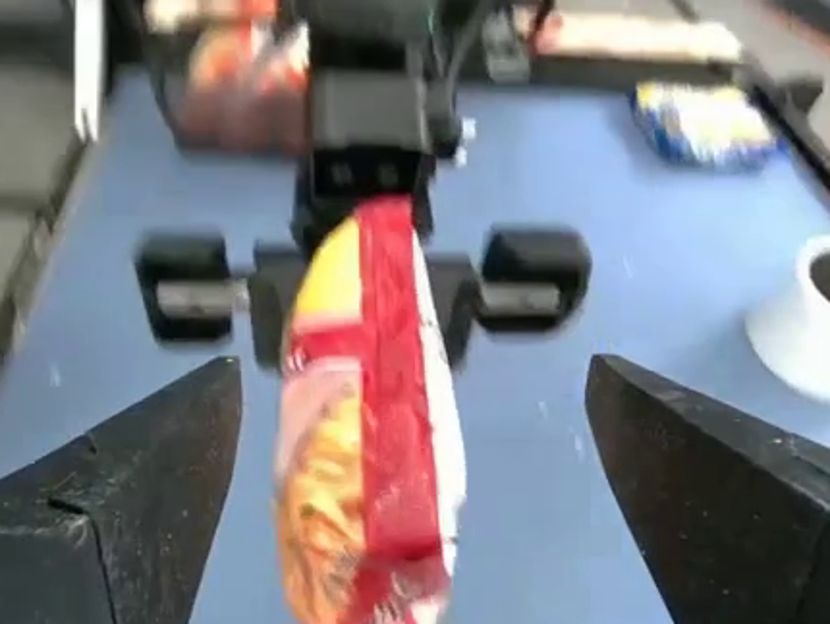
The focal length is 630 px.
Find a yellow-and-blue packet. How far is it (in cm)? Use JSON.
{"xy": [707, 128], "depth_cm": 62.8}
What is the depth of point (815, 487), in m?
0.063
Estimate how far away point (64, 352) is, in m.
0.430
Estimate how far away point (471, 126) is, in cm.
65.2
